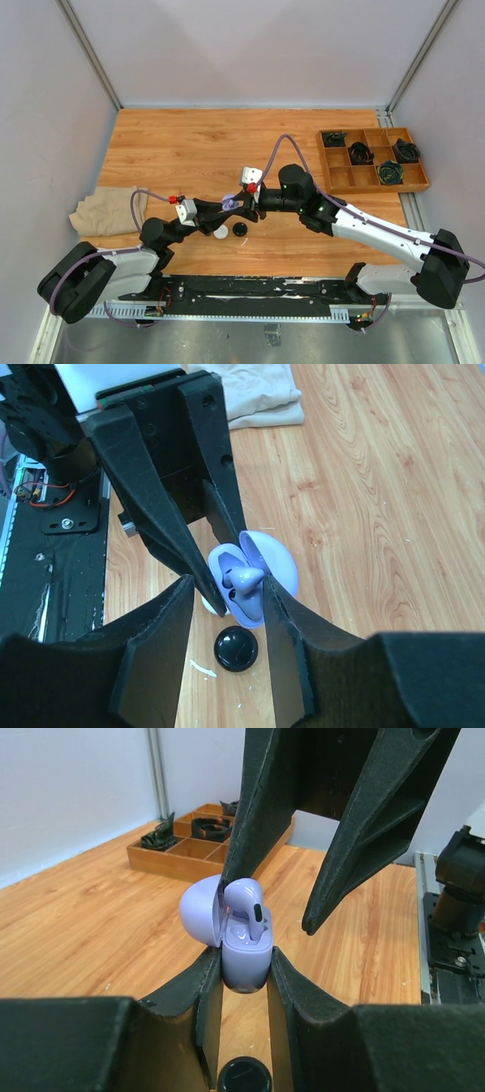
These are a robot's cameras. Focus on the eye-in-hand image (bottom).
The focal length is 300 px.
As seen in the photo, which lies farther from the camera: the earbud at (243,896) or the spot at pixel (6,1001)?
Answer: the earbud at (243,896)
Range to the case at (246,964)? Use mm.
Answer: about 111 mm
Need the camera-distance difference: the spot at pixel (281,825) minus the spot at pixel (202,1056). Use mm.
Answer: about 78 mm
